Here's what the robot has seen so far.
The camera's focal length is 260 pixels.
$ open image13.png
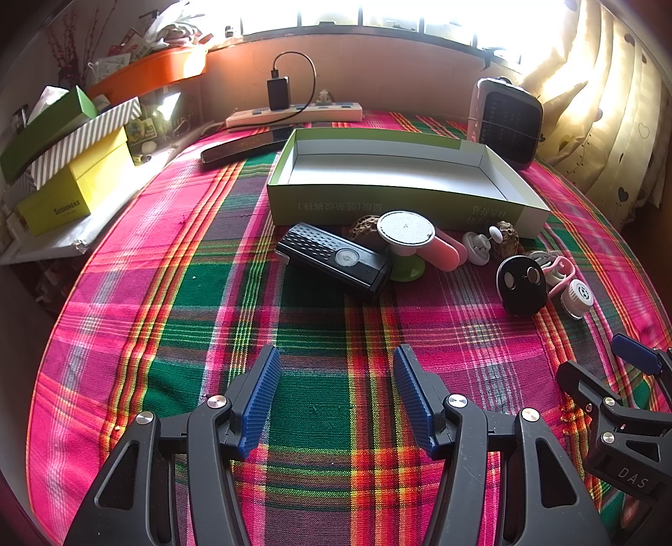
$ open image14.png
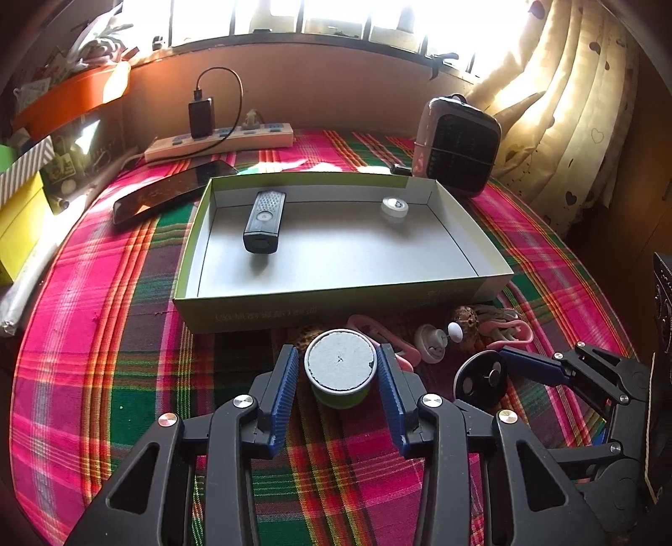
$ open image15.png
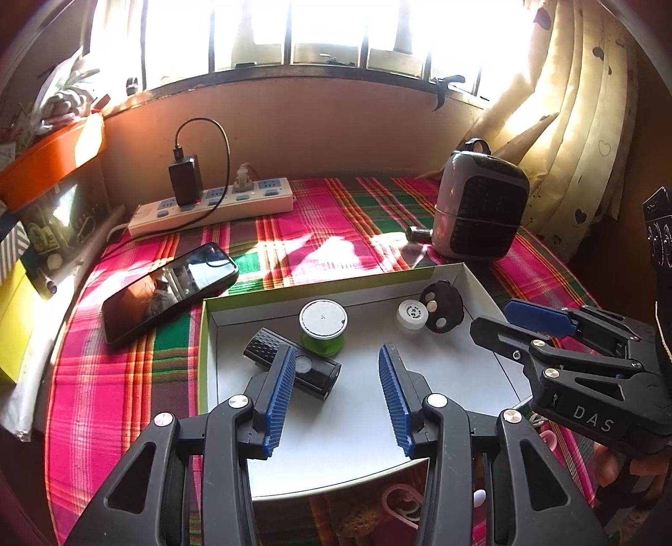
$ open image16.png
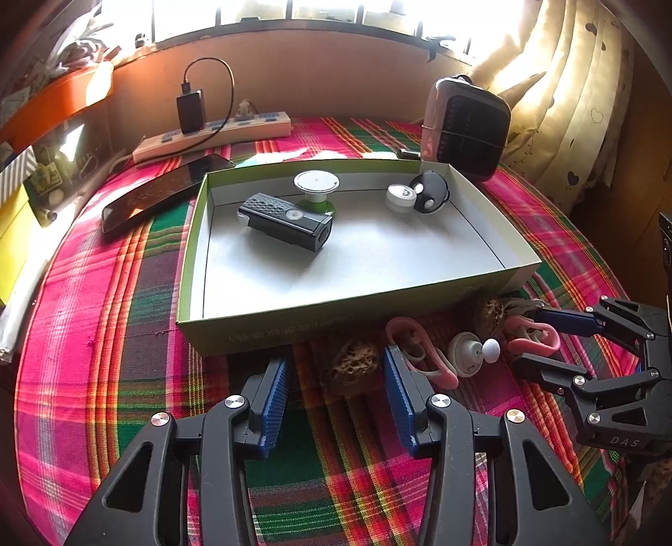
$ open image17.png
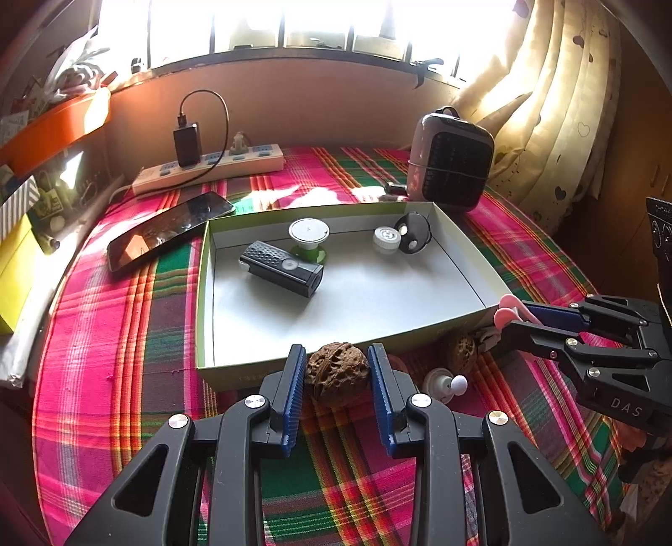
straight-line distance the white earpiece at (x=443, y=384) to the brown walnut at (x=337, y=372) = 3.3 inches
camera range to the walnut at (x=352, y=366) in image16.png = 4.3 inches
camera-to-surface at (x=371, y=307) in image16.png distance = 5.0 inches
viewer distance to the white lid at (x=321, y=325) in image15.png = 7.0 inches
